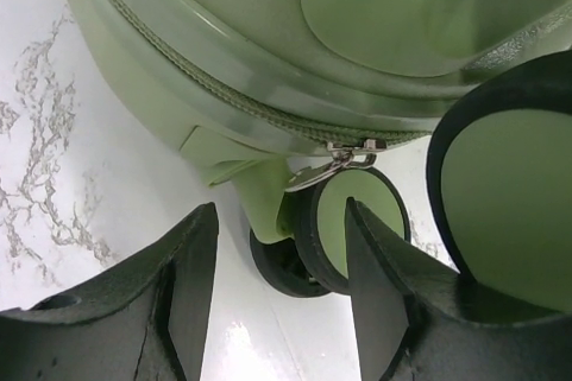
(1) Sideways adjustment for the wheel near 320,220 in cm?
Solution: right: 1.5 centimetres
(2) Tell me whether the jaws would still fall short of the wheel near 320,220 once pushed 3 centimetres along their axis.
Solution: no
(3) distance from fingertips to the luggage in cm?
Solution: ~7.8 centimetres
